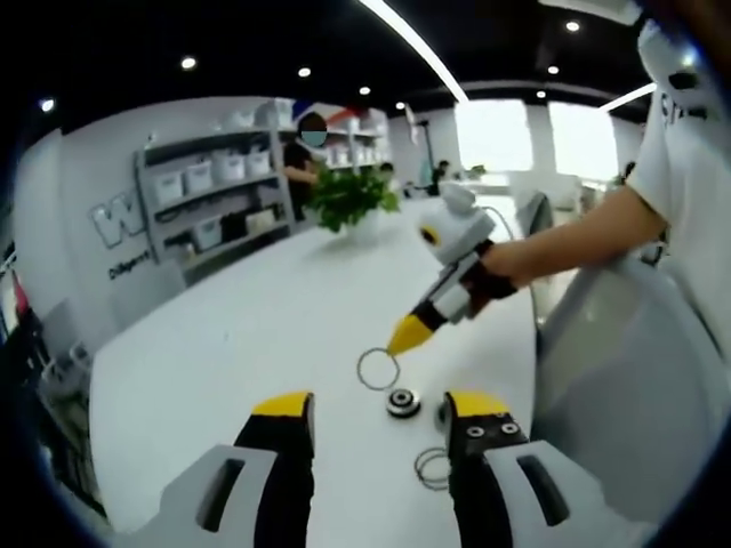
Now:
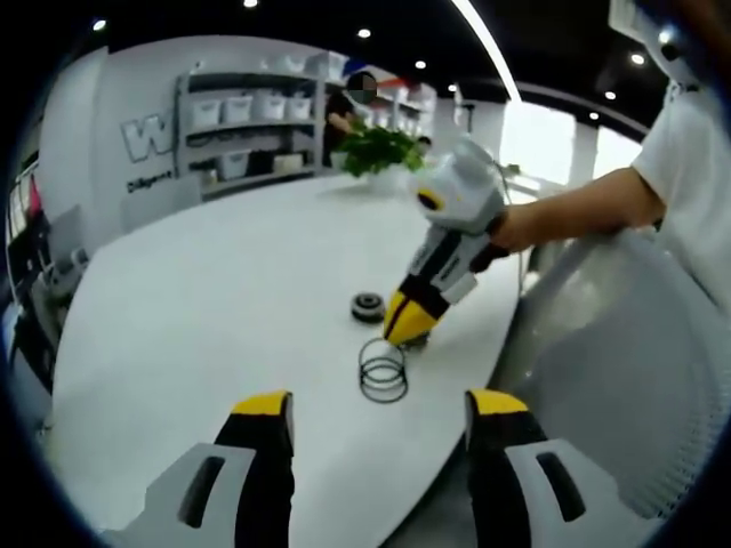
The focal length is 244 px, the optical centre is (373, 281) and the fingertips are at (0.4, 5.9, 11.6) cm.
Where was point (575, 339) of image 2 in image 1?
[596, 375]
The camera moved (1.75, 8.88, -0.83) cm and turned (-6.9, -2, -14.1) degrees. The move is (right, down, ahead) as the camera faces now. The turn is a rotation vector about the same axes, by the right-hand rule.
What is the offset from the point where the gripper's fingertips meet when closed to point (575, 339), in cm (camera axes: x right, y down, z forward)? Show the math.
In image 1: (596, 375)
Lens distortion: too large to triangulate
Depth by eye ≈ 19.9 cm
Right of the camera ≈ 22.6 cm
Down from the camera ≈ 6.6 cm
Offset = (right, down, depth) - fingertips = (22.6, 6.6, 19.9) - (0.4, 5.9, 11.6) = (22.2, 0.7, 8.3) cm
Would the fingertips close on that exact spot? no
